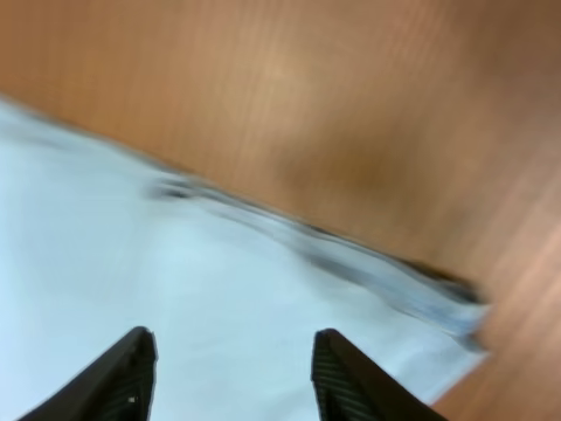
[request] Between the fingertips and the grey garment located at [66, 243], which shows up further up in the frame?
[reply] the grey garment located at [66, 243]
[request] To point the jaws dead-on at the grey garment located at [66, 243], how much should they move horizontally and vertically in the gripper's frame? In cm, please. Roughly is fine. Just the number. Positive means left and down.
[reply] 10, 4
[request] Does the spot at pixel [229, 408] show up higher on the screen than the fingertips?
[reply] no
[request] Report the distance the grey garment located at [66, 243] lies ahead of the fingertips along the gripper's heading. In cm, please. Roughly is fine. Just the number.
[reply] 13
